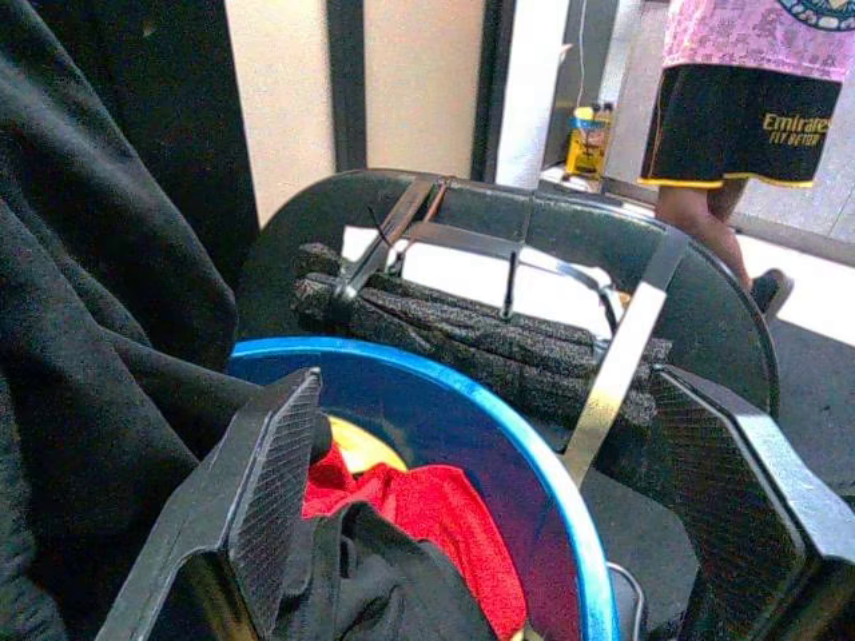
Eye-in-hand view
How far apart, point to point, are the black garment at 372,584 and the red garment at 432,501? 90 mm
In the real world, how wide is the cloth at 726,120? 193 mm
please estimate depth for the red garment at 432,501 330 mm
